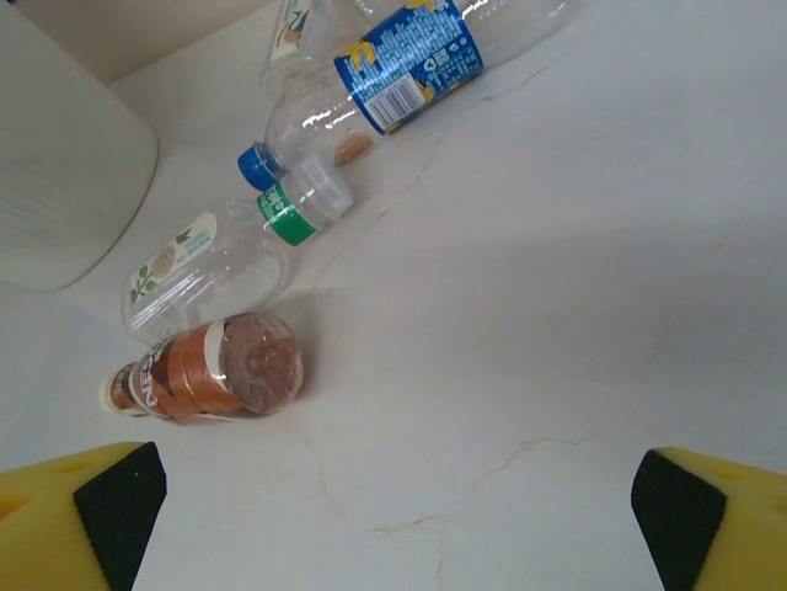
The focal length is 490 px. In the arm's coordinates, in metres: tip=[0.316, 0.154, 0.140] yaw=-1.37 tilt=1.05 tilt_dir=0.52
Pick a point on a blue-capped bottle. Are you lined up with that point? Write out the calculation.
Blue-capped bottle: pixel (435, 43)
Where the gripper would land if it went straight down: (549, 514)
Gap right in the image ≈ -0.016 m
Gap up in the image ≈ 0.243 m
Image right, in the arm's axes = (cos(yaw), sin(yaw)) = (cos(-1.37), sin(-1.37)) = (0.199, -0.980)
Image up, in the arm's axes = (-sin(yaw), cos(yaw)) = (0.980, 0.199)
Move = gap right · image right + gap up · image up = -0.016 · (0.199, -0.980) + 0.243 · (0.980, 0.199) = (0.235, 0.064) m
Goal = tip + move = (0.316, 0.154) + (0.235, 0.064) = (0.551, 0.218) m
Length of the move = √(0.235² + 0.064²) = 0.244 m
Lined up (within 0.02 m)? 0.244 ≥ 0.02, so no
